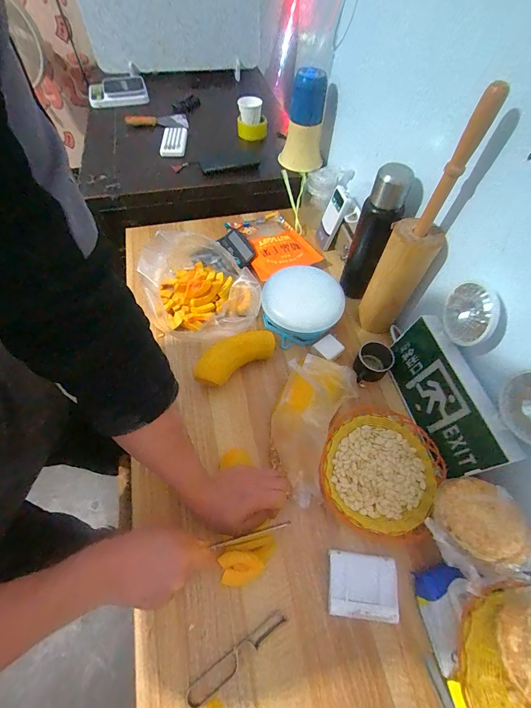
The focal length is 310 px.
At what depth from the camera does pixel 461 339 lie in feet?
1.60

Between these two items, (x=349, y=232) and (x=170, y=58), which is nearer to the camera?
(x=349, y=232)

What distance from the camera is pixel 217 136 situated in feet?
3.52

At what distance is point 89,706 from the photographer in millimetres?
921

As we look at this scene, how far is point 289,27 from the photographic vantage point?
50.97 inches

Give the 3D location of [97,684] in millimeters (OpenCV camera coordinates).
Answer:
(-508, 1003, 944)

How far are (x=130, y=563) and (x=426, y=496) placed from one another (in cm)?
45.9

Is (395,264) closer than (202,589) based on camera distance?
No

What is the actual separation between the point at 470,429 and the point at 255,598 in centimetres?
41.9

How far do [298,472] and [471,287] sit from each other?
39.2 centimetres

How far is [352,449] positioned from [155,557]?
13.66 inches

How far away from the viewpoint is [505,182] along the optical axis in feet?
1.46

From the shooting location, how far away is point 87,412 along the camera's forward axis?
33.5cm

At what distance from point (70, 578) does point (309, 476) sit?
324 mm

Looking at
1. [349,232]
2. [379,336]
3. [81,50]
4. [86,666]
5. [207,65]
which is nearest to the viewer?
[379,336]

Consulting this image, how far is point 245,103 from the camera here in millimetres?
1015

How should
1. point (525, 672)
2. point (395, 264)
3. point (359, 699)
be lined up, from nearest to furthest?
point (525, 672) < point (359, 699) < point (395, 264)

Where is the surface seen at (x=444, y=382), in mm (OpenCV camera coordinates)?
(307, 49, 535)

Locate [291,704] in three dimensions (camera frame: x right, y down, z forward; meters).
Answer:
(0.034, 0.455, 0.405)

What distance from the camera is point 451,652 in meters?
0.42

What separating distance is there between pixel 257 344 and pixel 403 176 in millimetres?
402

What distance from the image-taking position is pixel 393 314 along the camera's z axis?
2.155 feet

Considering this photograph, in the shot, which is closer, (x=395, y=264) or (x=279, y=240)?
(x=395, y=264)
